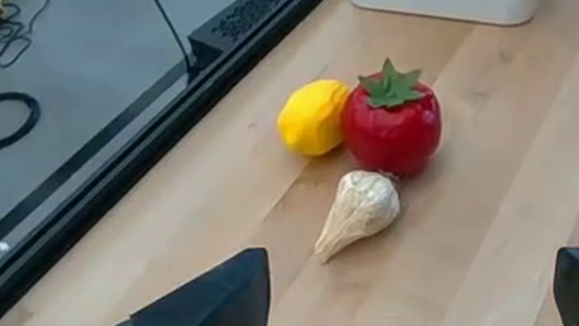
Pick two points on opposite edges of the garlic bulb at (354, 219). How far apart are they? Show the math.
Physical span: about 3.3 cm
Endpoints: (338, 190), (364, 236)
Apparent span = sqrt((364 - 338)^2 + (236 - 190)^2) = 53 px
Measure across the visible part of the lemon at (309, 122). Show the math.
Physical span: about 5.3 cm
Endpoints: (305, 153), (316, 81)
Apparent span = sqrt((316 - 305)^2 + (153 - 81)^2) = 73 px
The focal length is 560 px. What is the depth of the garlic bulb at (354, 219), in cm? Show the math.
Distance from the camera = focal length * physical span / apparent span = 560 * 3.3 / 53 = 34.9 cm
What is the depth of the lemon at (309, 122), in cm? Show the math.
Distance from the camera = focal length * physical span / apparent span = 560 * 5.3 / 73 = 40.7 cm
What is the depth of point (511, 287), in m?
0.326
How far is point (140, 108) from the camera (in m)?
1.808
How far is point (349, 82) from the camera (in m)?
0.469
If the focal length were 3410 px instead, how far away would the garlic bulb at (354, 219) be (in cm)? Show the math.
Distance from the camera = focal length * physical span / apparent span = 3410 * 3.3 / 53 = 212.3 cm
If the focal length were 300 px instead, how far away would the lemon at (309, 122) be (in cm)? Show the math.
Distance from the camera = focal length * physical span / apparent span = 300 * 5.3 / 73 = 21.8 cm
